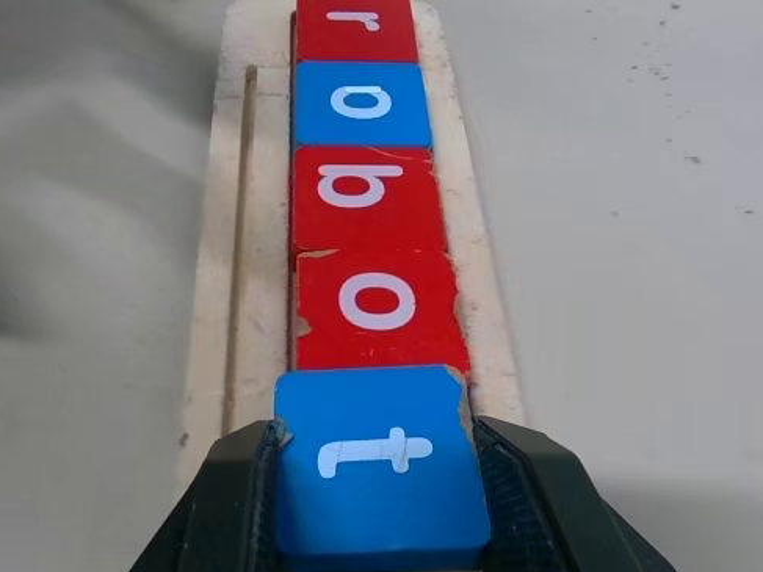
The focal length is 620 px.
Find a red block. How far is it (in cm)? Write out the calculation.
Position in the image: (337, 30)
Edge pixels: (296, 31), (414, 31)
Apparent size = 414 - 296 = 118 px
Physical size: about 3.0 cm
Distance = focal length * physical size / apparent size = 620 * 3.0 / 118 = 15.8 cm
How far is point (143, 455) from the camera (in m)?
0.109
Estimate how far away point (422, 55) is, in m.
0.164
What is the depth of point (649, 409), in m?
0.114
